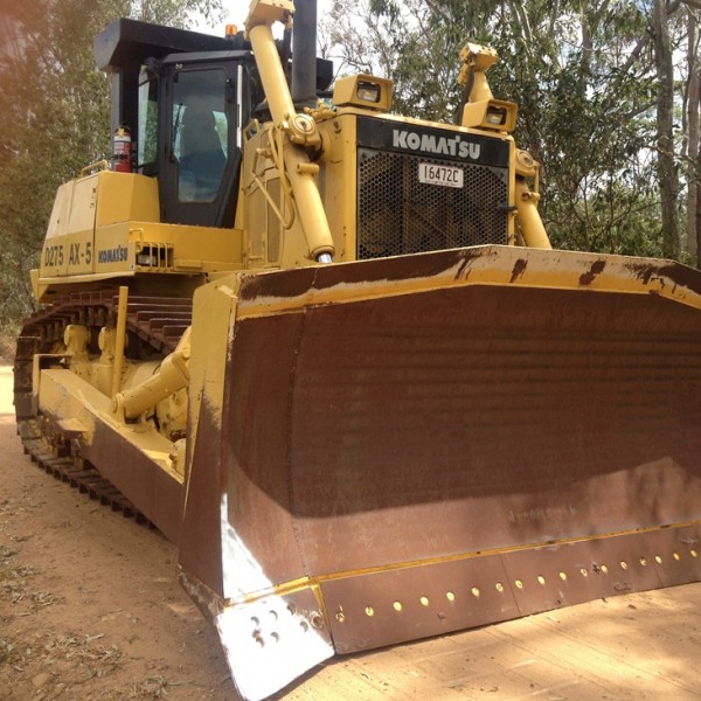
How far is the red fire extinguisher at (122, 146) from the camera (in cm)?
593.8
